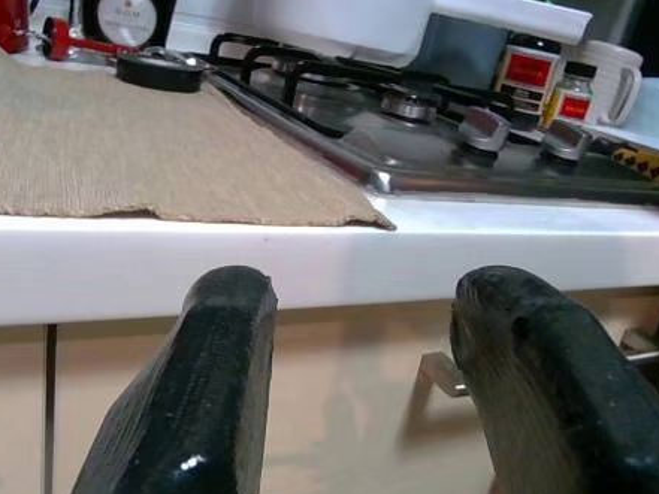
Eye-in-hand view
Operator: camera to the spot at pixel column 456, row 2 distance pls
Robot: 648mm
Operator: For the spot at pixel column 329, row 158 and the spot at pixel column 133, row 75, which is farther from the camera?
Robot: the spot at pixel column 133, row 75
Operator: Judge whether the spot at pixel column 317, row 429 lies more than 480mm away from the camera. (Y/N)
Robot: N
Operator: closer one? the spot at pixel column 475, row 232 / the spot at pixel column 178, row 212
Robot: the spot at pixel column 178, row 212
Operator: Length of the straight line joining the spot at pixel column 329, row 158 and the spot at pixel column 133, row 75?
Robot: 220mm
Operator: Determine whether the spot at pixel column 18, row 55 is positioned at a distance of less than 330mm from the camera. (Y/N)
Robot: N
